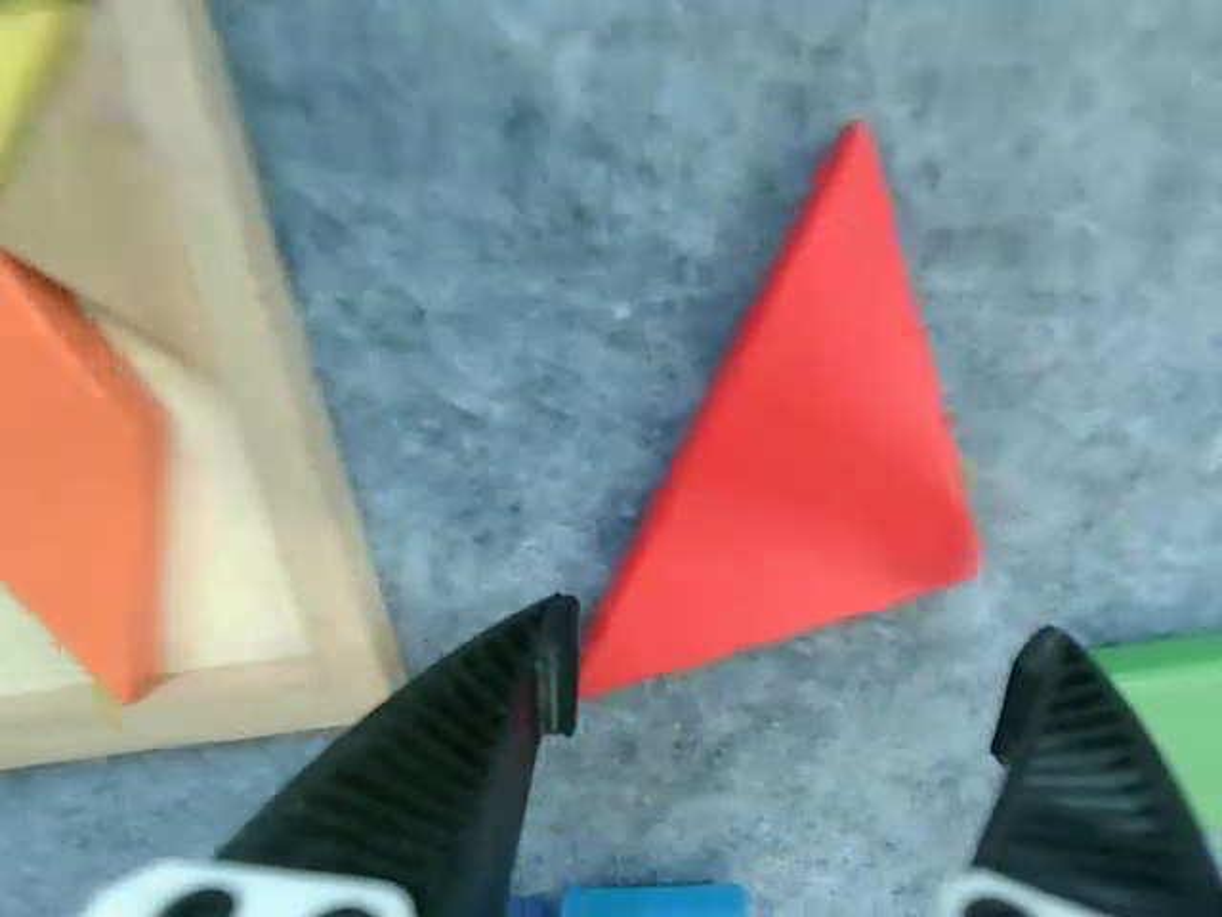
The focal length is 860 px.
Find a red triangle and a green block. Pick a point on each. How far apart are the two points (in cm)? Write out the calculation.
Red triangle: pixel (808, 507), depth ≈ 12.5 cm
Green block: pixel (1169, 679), depth ≈ 13.1 cm
Gap across the image ≈ 6.2 cm
Depth gap = 13.1 - 12.5 = 0.6 cm
Straight-line distance = sqrt(gap across the image^2 + depth gap^2) = sqrt(6.2^2 + 0.6^2) = 6.2 cm
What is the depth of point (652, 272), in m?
0.119
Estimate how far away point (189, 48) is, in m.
0.105
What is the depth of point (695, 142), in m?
0.114
